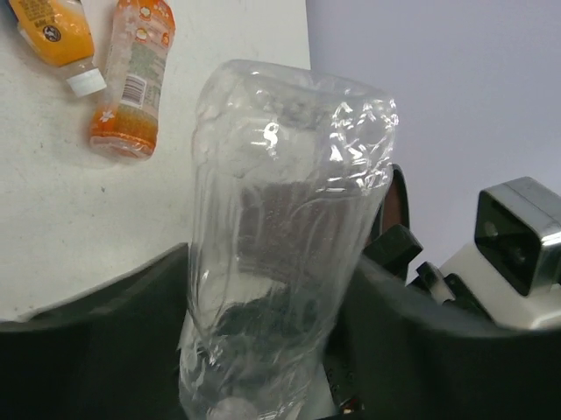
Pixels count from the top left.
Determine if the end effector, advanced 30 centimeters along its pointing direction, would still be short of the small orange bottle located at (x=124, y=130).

no

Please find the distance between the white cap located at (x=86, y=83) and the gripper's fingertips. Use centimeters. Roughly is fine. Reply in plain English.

Distance from the claw tips to the white cap located at (x=86, y=83) is estimated at 28 centimeters.

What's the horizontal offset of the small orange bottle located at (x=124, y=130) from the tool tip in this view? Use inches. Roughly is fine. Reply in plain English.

In the left-right direction, the small orange bottle located at (x=124, y=130) is displaced from the claw by 6 inches to the left.

